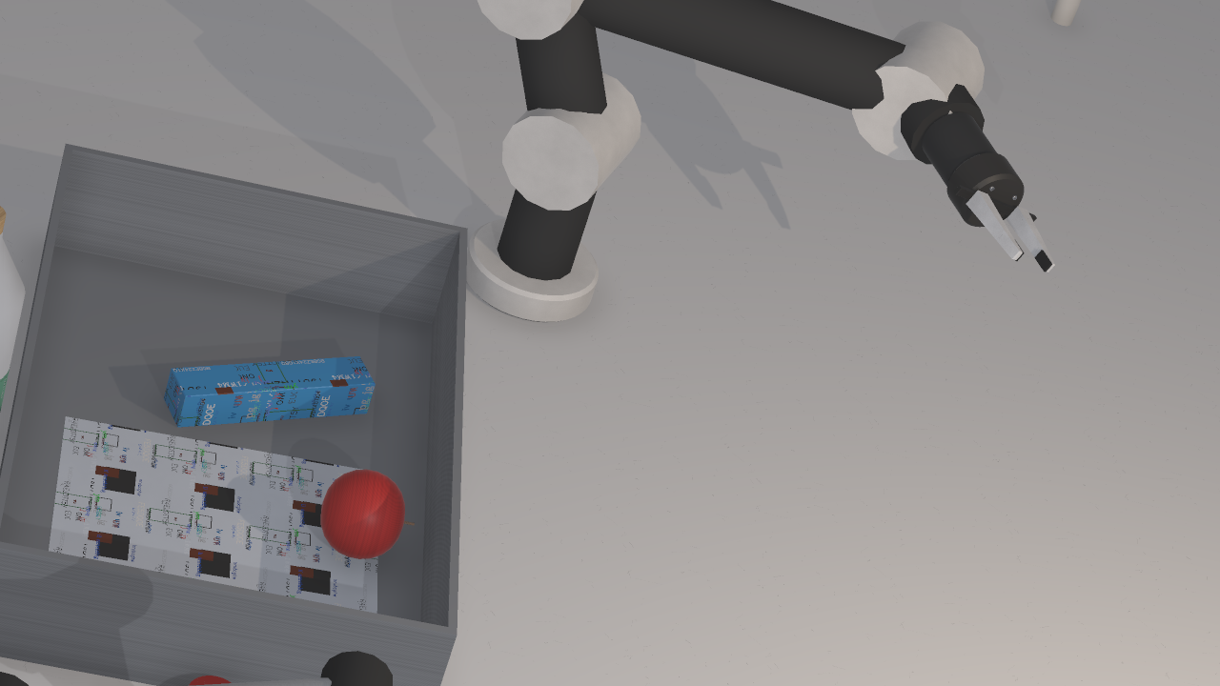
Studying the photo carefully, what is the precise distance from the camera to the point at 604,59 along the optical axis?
395.5 centimetres

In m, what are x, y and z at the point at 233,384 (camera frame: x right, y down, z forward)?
(-0.353, 0.039, 3.236)

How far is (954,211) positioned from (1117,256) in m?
0.194

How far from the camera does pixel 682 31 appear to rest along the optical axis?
338.5 centimetres

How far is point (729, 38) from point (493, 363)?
399 millimetres

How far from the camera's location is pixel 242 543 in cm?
312.0

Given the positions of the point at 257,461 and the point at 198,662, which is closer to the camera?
the point at 198,662

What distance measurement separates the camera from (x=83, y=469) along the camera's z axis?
3142mm

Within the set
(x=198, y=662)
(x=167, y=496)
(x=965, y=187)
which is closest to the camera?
(x=198, y=662)

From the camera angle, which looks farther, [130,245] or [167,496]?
[130,245]

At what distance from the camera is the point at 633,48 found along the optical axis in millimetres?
3992

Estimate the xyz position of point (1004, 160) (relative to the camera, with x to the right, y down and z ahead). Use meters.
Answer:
(0.387, -0.179, 3.384)

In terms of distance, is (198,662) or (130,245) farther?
(130,245)

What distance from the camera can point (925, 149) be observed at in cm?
343.6

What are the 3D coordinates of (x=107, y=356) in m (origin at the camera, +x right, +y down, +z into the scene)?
(-0.478, 0.013, 3.280)

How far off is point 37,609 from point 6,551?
0.067 meters

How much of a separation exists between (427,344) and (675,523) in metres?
0.320

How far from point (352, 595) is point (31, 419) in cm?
34.7

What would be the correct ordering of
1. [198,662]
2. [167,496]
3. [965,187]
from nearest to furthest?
[198,662] < [167,496] < [965,187]

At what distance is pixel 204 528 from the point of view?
10.244 feet

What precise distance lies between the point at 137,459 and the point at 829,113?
1135 millimetres

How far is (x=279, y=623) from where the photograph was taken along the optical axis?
291.0cm

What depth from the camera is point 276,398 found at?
3.253 metres
